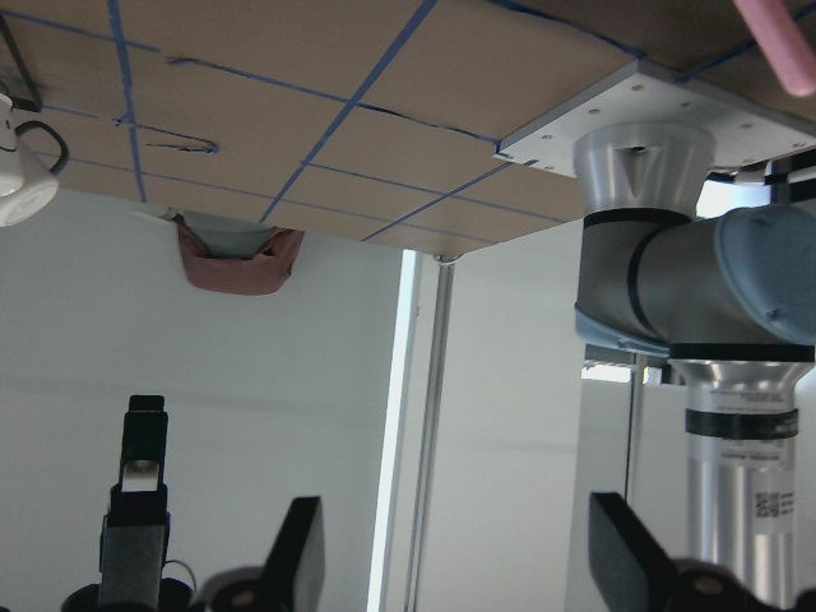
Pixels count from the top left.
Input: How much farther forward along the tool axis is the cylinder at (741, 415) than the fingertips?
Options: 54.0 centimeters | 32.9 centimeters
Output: 32.9 centimeters
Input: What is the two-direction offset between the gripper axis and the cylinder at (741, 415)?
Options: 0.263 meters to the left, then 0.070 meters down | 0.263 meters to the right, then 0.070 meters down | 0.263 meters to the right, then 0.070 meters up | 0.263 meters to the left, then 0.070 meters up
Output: 0.263 meters to the right, then 0.070 meters down
